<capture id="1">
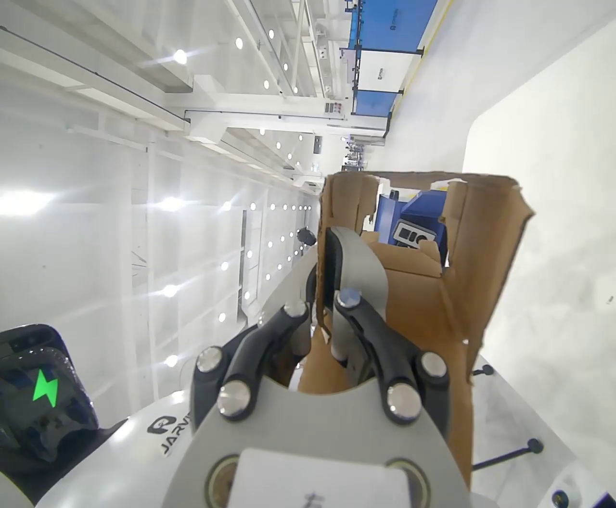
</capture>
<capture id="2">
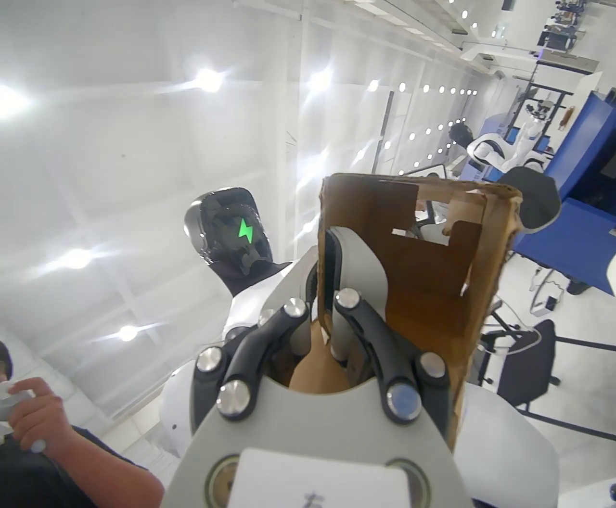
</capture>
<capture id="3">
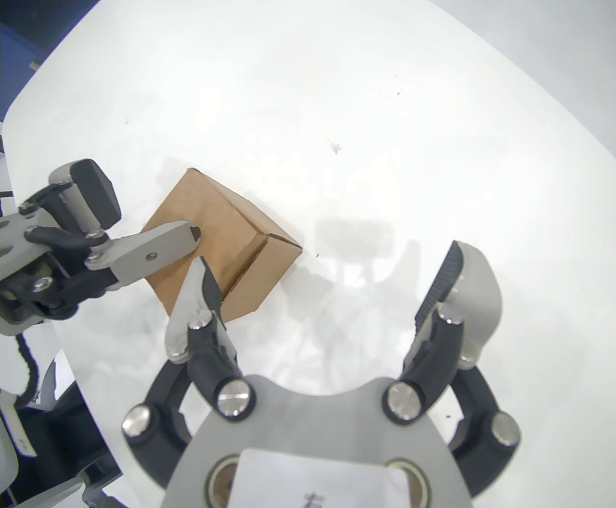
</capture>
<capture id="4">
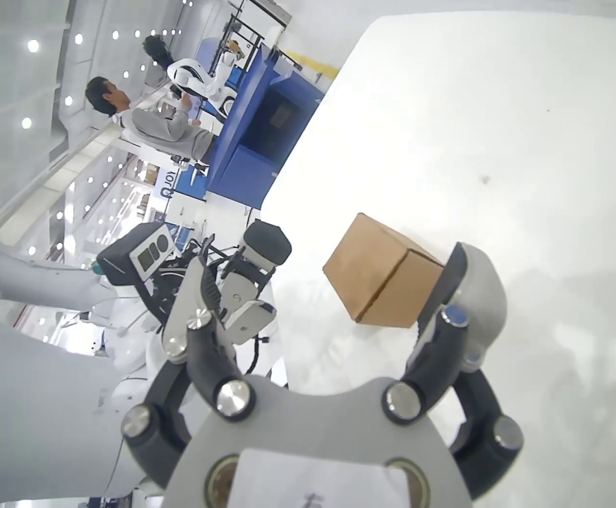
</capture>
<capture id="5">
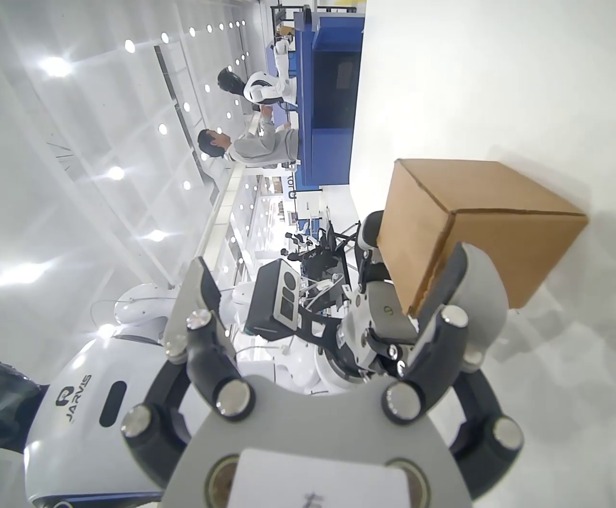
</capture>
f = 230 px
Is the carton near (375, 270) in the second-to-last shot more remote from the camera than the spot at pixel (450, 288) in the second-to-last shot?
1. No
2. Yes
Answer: 2
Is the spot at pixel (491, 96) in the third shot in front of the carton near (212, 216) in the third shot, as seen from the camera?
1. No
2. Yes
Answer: 1
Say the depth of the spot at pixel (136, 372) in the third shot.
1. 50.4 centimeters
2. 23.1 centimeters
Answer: 2
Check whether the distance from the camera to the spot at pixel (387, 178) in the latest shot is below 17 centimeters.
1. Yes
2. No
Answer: 2
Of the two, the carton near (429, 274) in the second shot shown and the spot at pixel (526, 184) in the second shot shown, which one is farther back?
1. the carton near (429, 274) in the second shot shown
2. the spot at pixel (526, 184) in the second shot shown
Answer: 2
